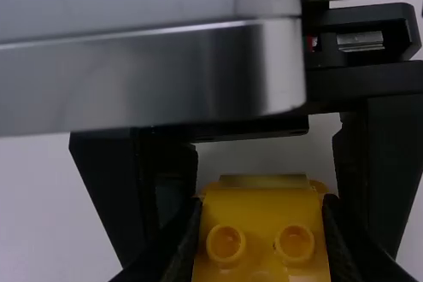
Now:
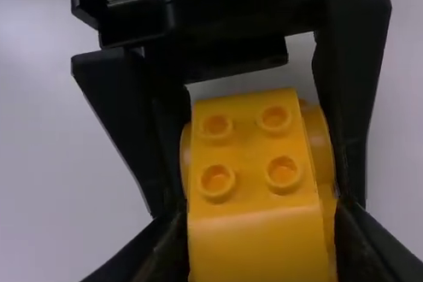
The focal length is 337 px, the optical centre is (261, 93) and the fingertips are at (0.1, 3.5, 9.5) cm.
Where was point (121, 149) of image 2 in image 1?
[106, 225]
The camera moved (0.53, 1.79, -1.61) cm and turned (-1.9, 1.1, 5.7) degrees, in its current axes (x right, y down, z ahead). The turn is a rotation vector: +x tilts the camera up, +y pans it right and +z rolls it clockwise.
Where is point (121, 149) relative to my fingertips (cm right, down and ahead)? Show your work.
Same point in image 1: (106, 225)
Lens distortion: small
Corrected for the turn = (106, 225) rotated by (1.9, -1.1, -5.7) degrees = (114, 228)
Parallax in y = 228 − 149 = 79 px
Pixels from centre = 228 − 93 = 135 px
Depth = (focal length × move down − pixels from centre × move ahead) ÷ parallax = (337 × 1.79 − 135 × (-1.61)) ÷ 79 = (603.23 − (-217.35)) ÷ 79 = 820.58 ÷ 79 = 10.4 cm
Right of the camera = (x − centre x) × depth ÷ focal length = (121 − 261) × 10.4 ÷ 337 = -4.3 cm
Down from the camera = (y − centre y) × depth ÷ focal length = (149 − 93) × 10.4 ÷ 337 = 1.7 cm
Offset = (right, down, depth) − fingertips = (-4.3, 1.7, 10.4) − (0.1, 3.5, 9.5) = (-4.4, -1.8, 0.9) cm
Between the fingers? no
